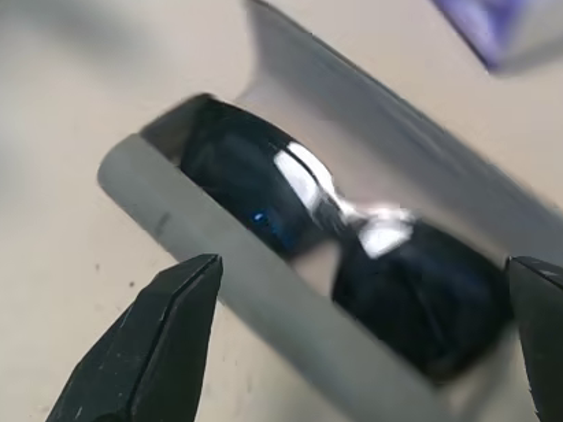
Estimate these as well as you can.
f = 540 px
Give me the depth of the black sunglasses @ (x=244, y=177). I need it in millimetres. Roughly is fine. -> 194 mm
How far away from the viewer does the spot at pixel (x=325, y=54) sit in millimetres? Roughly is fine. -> 194 mm
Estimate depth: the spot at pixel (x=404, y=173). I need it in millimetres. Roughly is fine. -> 206 mm
